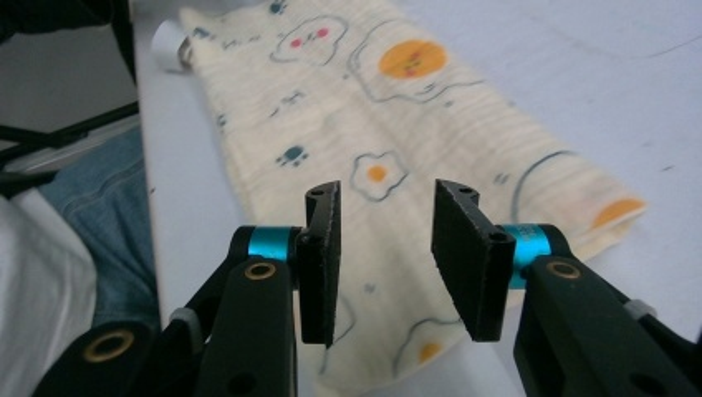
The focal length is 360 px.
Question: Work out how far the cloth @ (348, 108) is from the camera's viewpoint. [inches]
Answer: 8.4 inches.

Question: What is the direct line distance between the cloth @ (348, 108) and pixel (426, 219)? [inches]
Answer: 3.5 inches.

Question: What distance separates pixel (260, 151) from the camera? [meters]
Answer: 0.206 meters.

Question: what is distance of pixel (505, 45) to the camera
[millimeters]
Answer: 219 millimeters.

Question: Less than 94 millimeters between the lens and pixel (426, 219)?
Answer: No.

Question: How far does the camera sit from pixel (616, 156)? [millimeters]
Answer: 160 millimeters.

